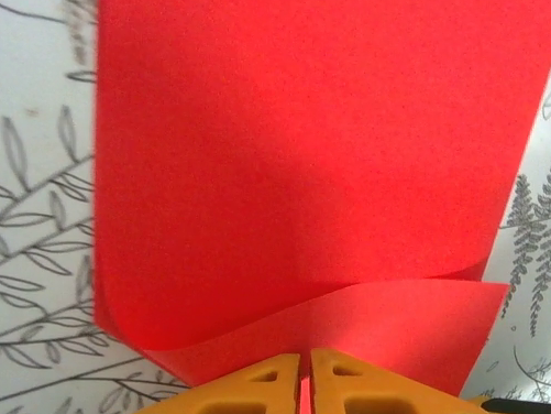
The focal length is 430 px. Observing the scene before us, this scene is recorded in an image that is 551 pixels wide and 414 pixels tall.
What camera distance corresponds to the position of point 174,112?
0.062 m

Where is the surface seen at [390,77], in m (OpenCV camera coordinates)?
(0.021, -0.023, 0.076)

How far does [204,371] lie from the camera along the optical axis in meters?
0.078

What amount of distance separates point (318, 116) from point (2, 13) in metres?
0.045

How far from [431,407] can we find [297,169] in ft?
0.142

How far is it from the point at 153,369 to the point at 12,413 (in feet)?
0.071

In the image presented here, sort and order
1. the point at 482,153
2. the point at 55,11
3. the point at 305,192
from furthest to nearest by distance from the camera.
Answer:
the point at 482,153 > the point at 305,192 > the point at 55,11

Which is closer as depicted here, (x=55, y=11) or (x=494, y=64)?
(x=55, y=11)

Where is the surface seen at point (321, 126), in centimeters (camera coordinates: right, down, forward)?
(0.8, -1.4, 7.3)

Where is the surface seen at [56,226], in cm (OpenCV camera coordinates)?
(-3.1, 0.3, 6.3)

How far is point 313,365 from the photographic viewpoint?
81 mm

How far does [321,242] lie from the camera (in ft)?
0.270

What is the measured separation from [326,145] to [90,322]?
0.158 feet

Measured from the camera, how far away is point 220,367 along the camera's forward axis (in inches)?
3.14

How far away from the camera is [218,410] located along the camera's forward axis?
0.234 feet

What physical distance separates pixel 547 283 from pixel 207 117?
138 mm

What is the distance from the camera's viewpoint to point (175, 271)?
7.0 cm

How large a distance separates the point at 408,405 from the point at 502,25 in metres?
0.076

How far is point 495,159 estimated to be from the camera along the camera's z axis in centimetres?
10.0

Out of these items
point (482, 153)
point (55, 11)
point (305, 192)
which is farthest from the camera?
point (482, 153)

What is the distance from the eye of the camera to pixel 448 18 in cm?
7.9
